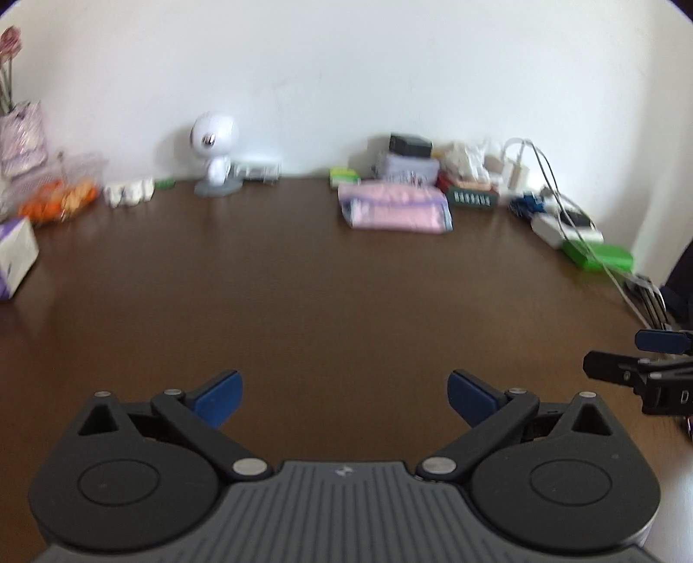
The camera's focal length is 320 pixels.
does point <547, 425> exceed 1.6 inches in distance from the camera
True or false? Answer: True.
Which is closer to the camera if you compare point <99, 413> and point <568, 338>? Answer: Point <99, 413>, it seems.
What's the depth of point <510, 73> in this frame? Answer: Estimated at 17.9 inches.
Roughly how far is point <417, 223> from point <510, 73> in the actual scene? Answer: approx 15.7 inches
Depth comparison between point <417, 223> and point <293, 441>: which is farther? Answer: Point <417, 223>, I'd say.
Point <74, 202> is how far from the camera? Answer: Somewhere near 16.3 inches.
